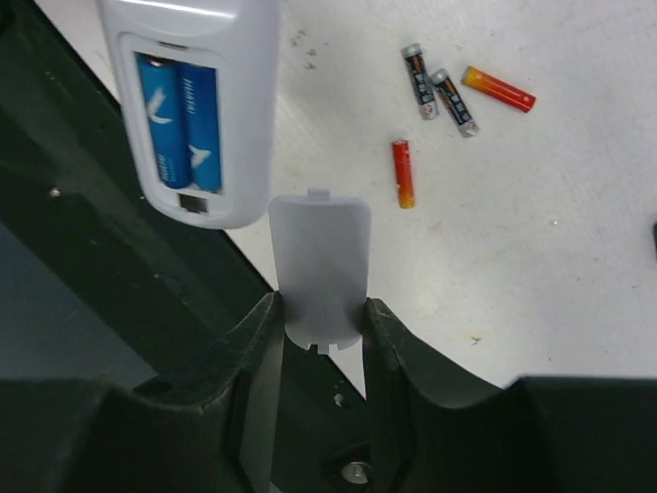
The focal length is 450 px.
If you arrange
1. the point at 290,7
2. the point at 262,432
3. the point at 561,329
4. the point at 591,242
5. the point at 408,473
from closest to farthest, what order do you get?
the point at 408,473, the point at 262,432, the point at 290,7, the point at 591,242, the point at 561,329

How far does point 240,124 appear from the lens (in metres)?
0.122

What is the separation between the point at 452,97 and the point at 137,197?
219 mm

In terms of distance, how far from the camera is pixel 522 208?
0.292m

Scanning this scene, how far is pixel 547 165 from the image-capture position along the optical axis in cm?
27.7

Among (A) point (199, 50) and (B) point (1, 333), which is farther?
(B) point (1, 333)

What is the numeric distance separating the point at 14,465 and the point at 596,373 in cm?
40.3

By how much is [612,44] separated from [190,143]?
24.4 cm

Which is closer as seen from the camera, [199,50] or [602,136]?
[199,50]

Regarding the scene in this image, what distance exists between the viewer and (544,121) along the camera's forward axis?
10.46 inches

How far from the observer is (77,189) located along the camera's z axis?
0.312 m

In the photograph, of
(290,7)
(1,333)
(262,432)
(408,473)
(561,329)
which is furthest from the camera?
(1,333)

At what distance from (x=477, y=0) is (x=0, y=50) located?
287 millimetres

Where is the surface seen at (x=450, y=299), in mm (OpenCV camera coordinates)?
(90, 39, 328)

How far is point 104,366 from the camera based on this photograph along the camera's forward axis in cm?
38.8

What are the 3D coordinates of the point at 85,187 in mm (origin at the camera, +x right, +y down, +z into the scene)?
(-170, -42, 311)

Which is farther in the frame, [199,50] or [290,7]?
[290,7]

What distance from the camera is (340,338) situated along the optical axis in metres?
0.158

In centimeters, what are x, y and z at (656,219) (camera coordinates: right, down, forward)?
(21.4, -1.7, 28.7)

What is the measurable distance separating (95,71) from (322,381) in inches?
11.10

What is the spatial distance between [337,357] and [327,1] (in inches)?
10.06

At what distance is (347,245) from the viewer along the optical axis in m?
0.128

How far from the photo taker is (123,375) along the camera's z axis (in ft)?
1.283
